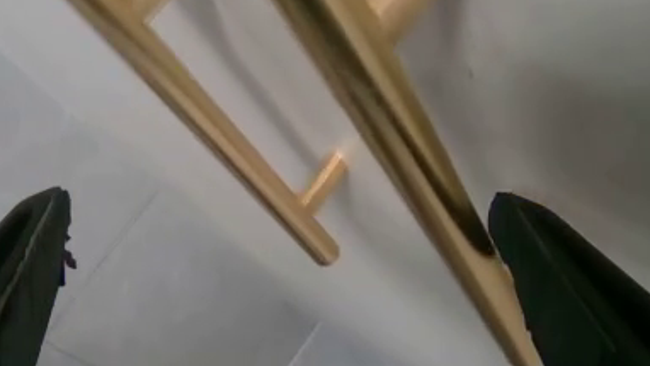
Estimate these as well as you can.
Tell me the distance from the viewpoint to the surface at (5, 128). 0.461 m.
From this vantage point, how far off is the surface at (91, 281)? 0.554 m.
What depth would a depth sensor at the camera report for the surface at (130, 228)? 0.566 m.
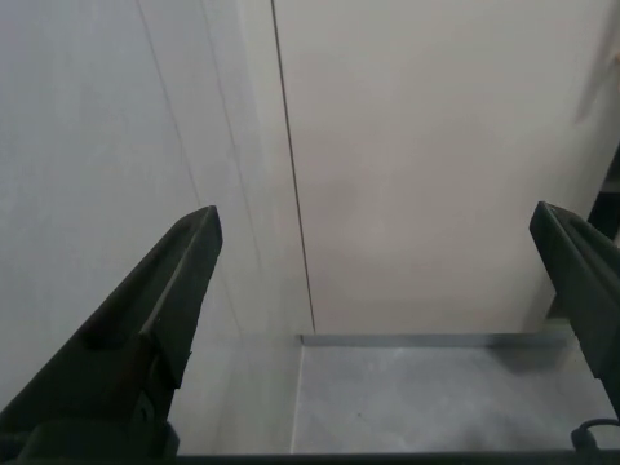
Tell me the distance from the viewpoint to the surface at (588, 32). 0.385 m.
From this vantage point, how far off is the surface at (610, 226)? 0.548 m.
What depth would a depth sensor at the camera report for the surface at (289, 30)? 0.401 m.
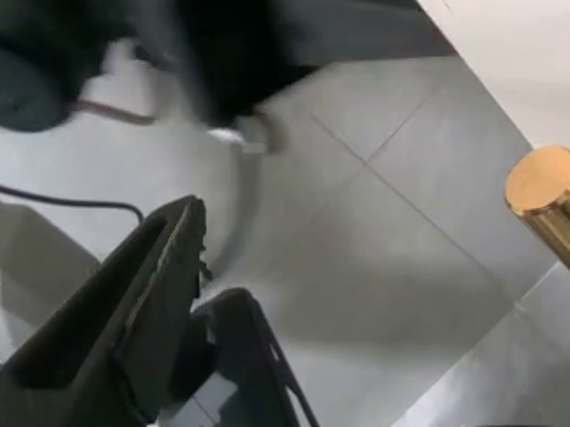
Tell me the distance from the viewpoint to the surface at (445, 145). 0.636 m.
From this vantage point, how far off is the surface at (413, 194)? 0.671 m.
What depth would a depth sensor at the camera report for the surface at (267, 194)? 0.656 m.
